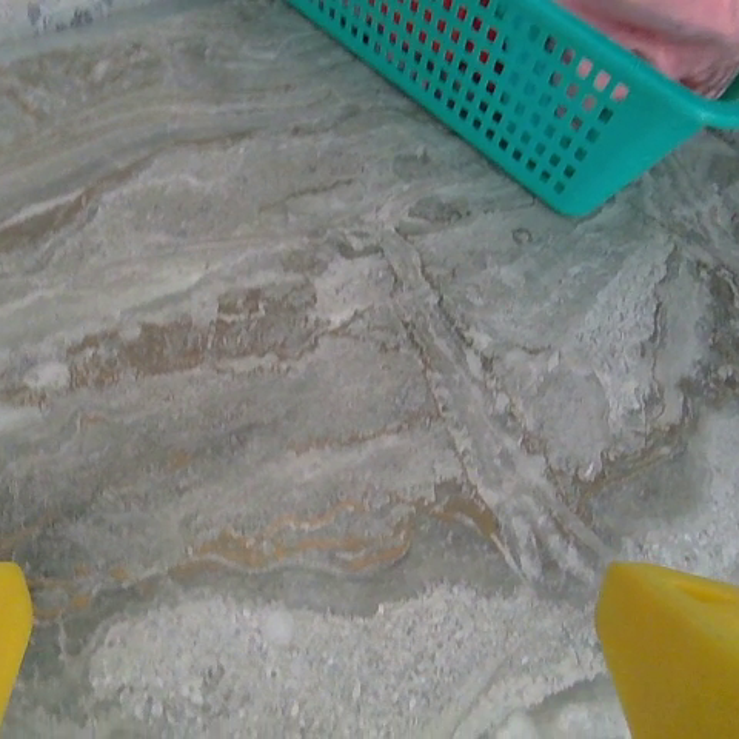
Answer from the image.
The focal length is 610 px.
Once the photo is flipped top to bottom, which side of the frame holds the teal basket located at <564, 108>, left or right? right
In a 1x2 grid whose cells are indexed by increasing x, which cell contains the pink cloth located at <698, 42>, column 1 or column 0? column 1
